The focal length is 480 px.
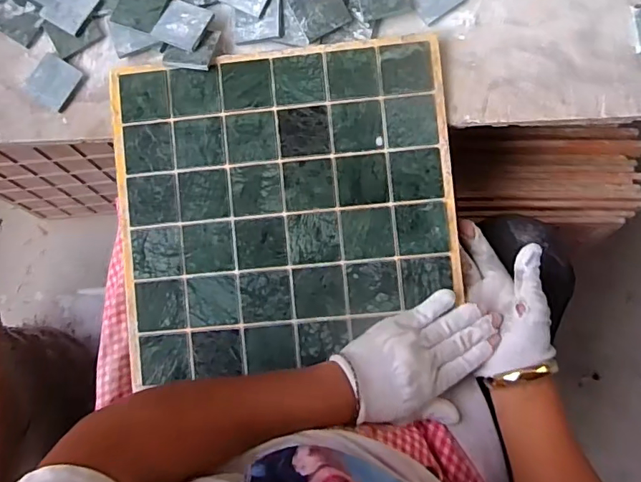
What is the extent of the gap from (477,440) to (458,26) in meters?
0.392

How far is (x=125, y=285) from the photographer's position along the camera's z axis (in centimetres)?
47.1

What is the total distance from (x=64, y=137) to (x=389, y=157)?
1.093 ft

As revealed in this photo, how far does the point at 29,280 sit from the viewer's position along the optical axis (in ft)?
2.975

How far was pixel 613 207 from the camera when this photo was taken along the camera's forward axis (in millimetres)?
602

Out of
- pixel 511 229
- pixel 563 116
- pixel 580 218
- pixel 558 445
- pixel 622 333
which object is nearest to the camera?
pixel 558 445

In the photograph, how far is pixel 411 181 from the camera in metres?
0.467

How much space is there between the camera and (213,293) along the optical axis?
18.54 inches

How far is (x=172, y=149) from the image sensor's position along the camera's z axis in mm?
471

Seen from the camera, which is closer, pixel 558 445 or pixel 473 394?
pixel 558 445

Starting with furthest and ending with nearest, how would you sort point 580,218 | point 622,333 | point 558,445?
point 622,333 → point 580,218 → point 558,445

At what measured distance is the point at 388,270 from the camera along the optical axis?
1.546 feet

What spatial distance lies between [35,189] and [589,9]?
2.654 feet

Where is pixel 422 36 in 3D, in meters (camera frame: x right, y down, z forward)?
(0.098, -0.199, 0.466)

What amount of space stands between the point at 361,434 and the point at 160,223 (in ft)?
0.883

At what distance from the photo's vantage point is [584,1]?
482 mm

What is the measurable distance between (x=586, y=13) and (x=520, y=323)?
308 mm

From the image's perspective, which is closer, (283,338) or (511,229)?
(283,338)

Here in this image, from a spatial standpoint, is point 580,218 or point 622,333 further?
point 622,333

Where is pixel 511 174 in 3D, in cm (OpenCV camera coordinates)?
(22.3, -7.9, 58.3)

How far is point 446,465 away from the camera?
1.472ft

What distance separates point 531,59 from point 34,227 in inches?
34.77

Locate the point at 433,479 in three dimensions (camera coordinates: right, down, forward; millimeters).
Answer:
(91, 194, 417)
